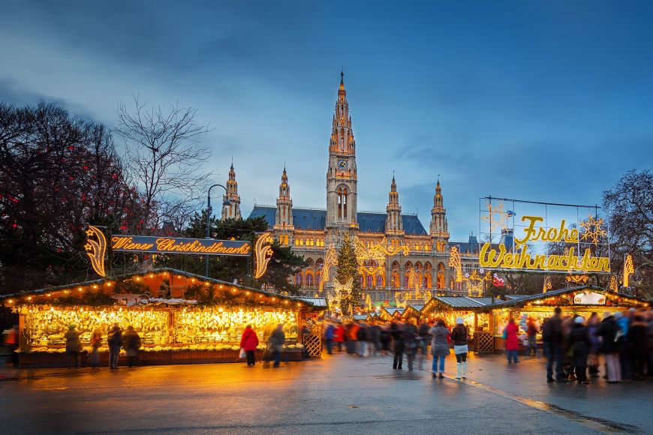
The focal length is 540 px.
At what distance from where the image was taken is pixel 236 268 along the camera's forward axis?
1556 inches

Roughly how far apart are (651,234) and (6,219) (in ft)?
125

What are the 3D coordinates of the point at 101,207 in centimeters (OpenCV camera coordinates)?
(-1359, -61, 3281)

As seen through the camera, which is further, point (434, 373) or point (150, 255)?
point (150, 255)

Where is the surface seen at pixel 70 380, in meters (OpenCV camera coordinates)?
(-7.14, 4.55, 15.12)

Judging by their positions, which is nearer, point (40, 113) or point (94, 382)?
point (94, 382)

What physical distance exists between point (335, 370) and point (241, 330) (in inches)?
215

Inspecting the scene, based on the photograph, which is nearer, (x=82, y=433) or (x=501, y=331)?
(x=82, y=433)

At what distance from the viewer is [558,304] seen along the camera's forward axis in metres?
24.8

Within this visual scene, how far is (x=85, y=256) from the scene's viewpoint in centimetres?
2966

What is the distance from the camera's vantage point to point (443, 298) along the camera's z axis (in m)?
29.1

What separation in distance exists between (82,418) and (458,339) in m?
9.32

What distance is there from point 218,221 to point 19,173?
1698cm

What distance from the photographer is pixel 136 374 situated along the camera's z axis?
54.1ft

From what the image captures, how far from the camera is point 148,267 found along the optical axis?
26.2m

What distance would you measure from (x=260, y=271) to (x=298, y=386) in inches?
328

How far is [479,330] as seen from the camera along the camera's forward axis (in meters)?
26.2

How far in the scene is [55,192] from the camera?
1022 inches

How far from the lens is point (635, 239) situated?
36188 millimetres

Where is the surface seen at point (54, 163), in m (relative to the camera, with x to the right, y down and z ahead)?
(-13.31, -2.66, 26.56)

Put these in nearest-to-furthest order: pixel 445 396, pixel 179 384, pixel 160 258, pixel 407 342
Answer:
1. pixel 445 396
2. pixel 179 384
3. pixel 407 342
4. pixel 160 258

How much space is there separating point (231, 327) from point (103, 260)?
547 centimetres

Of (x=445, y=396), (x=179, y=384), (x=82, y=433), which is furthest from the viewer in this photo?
(x=179, y=384)
